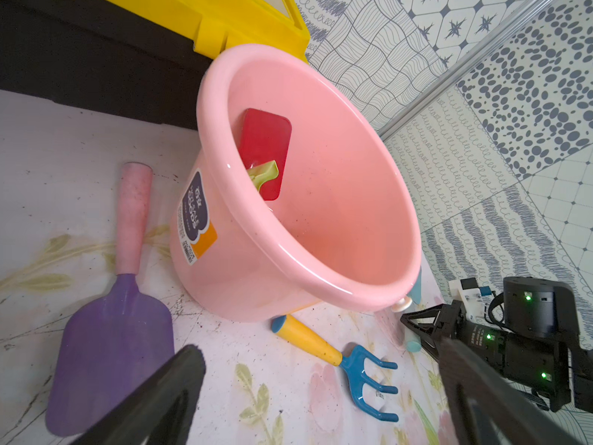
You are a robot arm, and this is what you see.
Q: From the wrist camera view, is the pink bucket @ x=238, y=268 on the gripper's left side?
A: Yes
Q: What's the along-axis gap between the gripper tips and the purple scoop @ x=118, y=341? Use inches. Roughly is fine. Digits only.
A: 3
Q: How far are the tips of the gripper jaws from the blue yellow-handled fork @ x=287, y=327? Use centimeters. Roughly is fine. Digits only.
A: 21
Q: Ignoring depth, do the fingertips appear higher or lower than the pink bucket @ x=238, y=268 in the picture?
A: Lower
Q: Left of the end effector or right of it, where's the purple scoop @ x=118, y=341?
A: left
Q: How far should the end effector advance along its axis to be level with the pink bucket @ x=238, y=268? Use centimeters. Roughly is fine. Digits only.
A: 8
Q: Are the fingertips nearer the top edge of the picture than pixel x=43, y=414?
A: Yes
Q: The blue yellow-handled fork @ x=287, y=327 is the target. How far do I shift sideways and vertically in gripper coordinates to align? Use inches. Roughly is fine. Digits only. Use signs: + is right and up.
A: -2, -6
